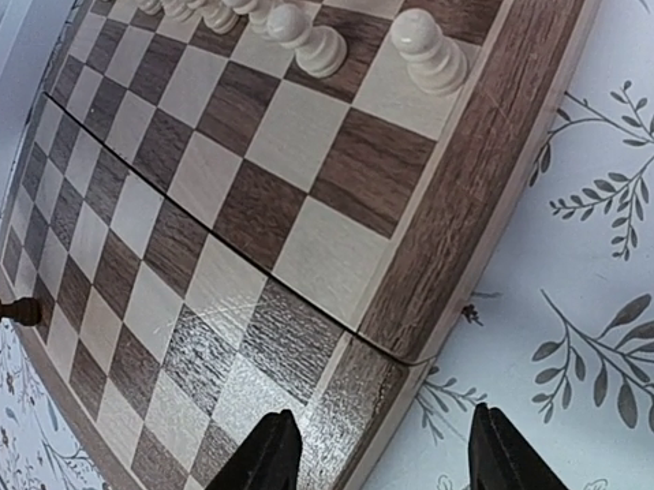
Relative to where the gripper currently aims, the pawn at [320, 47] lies 17 millimeters left and 70 millimeters up.
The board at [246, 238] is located 78 millimeters from the end effector's fingertips.
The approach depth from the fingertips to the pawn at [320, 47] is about 79 millimeters.
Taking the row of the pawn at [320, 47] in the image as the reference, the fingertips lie below it.
